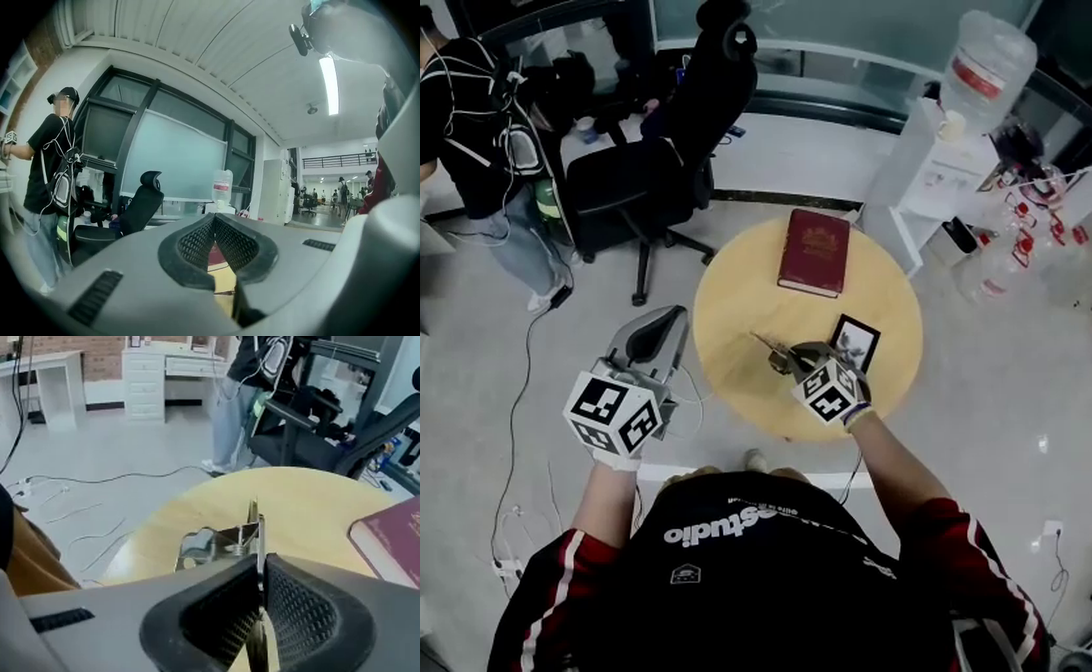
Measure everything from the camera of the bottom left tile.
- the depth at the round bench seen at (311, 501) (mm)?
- Close to 292mm.
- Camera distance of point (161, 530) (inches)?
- I'd say 10.0in.
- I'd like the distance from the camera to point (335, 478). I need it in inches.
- Its depth is about 13.3in.
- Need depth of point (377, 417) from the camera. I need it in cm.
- Maybe 91.7cm.
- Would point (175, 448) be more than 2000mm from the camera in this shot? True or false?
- False.
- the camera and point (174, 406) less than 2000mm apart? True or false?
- False.
